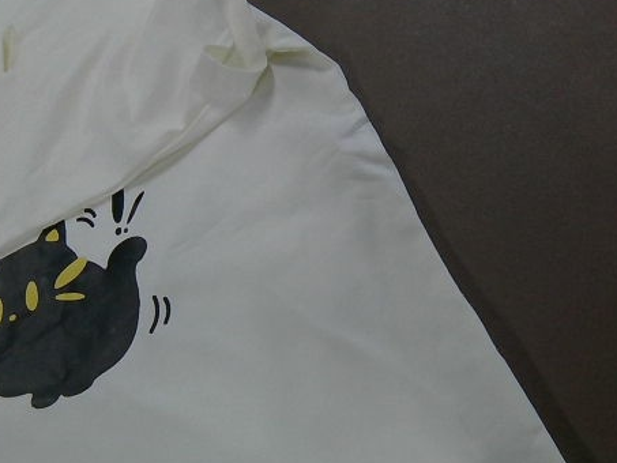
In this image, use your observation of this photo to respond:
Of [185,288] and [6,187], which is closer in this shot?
[185,288]

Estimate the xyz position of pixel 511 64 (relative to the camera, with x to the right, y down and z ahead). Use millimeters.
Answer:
(102, -84, 317)

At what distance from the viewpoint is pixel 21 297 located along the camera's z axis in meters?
0.417

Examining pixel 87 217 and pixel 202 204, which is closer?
pixel 202 204

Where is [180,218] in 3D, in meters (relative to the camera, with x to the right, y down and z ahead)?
(-0.076, -0.008, 0.378)

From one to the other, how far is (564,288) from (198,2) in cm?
27.1

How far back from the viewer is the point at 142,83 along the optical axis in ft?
1.348

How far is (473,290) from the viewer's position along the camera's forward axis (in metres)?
0.294

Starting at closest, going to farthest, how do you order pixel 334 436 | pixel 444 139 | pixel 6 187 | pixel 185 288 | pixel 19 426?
pixel 334 436, pixel 444 139, pixel 185 288, pixel 19 426, pixel 6 187

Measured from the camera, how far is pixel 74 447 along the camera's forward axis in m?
0.364

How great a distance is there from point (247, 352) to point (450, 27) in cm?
20.3

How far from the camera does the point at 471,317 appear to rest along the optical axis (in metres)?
0.286

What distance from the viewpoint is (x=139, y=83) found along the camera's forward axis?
41.2 centimetres

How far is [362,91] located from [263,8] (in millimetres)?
98

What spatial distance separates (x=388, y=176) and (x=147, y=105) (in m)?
0.171

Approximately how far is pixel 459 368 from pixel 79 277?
0.245m

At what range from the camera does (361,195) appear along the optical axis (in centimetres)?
32.9

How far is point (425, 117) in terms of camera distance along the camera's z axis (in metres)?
0.329

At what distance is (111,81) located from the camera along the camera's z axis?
426mm

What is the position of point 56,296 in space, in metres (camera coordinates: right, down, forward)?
(-0.159, 0.041, 0.404)

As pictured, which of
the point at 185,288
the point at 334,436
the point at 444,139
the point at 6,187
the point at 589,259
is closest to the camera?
the point at 589,259

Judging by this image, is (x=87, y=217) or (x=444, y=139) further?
(x=87, y=217)

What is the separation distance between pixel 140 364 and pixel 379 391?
0.144 metres
